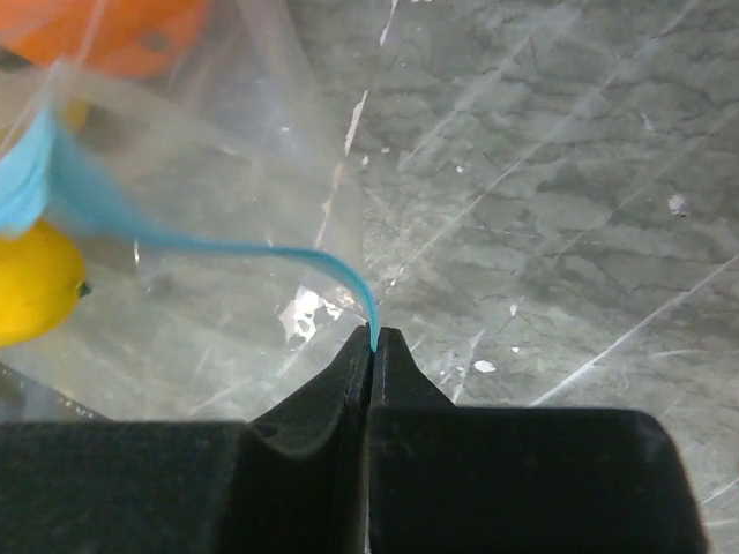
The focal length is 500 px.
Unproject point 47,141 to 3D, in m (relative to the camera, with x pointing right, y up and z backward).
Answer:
(-0.110, 0.047, -0.177)

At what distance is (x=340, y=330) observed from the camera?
8.77 inches

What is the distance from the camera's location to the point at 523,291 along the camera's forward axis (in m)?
0.19

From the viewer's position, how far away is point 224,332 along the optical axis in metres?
0.24

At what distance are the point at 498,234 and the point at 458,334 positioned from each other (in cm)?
4.5

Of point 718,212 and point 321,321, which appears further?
point 321,321

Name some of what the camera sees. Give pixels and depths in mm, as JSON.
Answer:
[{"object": "zipper", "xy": [247, 252], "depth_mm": 224}]

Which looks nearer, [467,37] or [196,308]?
[467,37]

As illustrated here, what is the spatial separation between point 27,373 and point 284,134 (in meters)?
0.22

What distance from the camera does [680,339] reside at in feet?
0.59

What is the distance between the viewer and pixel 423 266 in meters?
0.20

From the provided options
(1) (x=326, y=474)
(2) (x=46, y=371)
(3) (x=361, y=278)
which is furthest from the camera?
(2) (x=46, y=371)

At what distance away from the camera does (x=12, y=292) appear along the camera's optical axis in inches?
6.90

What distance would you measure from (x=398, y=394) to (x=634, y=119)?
5.14 inches

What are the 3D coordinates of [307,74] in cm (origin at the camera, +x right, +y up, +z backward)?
(-2.3, 7.6, -18.9)

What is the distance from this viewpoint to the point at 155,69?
0.20 meters

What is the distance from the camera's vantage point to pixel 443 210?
19.0 cm

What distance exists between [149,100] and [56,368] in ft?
0.56
